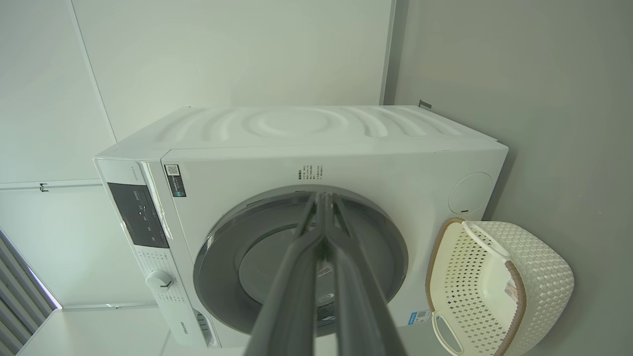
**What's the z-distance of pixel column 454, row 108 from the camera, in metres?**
0.709

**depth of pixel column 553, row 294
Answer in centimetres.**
37.3

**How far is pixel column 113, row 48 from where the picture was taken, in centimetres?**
79.4

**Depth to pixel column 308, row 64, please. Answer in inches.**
36.2

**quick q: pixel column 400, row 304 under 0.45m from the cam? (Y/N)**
N

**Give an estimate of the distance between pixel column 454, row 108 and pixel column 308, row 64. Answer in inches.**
20.9

